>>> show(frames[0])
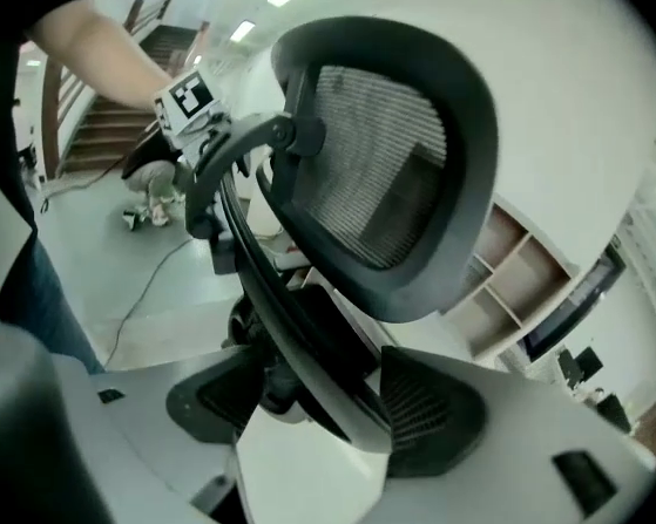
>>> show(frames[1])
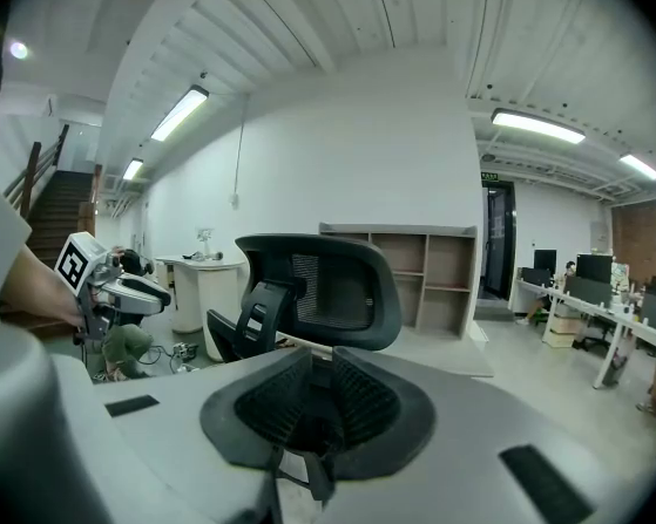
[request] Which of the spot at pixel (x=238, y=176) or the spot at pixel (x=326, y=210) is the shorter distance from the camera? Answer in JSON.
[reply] {"value": "spot at pixel (x=326, y=210)"}
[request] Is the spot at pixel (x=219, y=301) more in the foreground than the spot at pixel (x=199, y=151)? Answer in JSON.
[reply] {"value": true}
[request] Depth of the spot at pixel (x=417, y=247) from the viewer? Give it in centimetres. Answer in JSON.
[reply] {"value_cm": 96.4}
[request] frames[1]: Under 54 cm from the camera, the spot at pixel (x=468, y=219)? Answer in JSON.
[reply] {"value": false}
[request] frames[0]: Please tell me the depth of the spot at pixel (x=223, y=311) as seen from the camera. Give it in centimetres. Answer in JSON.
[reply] {"value_cm": 88.8}
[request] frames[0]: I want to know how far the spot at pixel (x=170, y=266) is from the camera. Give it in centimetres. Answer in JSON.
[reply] {"value_cm": 82.5}
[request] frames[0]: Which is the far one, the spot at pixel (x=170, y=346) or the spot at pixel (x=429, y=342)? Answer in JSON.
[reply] {"value": "spot at pixel (x=170, y=346)"}
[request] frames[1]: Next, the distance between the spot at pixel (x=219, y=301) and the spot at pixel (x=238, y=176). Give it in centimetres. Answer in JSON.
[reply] {"value_cm": 128.4}
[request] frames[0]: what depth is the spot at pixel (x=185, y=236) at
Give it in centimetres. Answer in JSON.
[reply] {"value_cm": 101.1}
